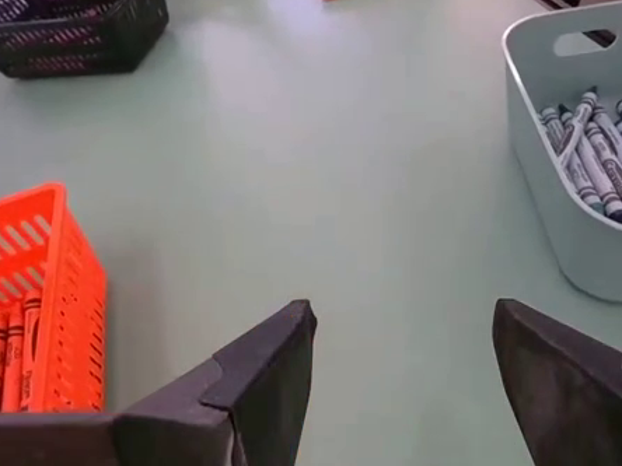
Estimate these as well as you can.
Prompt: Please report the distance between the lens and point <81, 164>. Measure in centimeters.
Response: 33.4

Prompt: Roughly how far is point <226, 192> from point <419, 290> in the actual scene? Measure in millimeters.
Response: 135

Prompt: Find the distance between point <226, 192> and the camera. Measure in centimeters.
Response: 28.2

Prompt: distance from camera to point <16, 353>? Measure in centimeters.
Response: 22.6

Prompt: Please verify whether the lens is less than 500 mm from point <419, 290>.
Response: yes

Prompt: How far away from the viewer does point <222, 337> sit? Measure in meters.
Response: 0.218

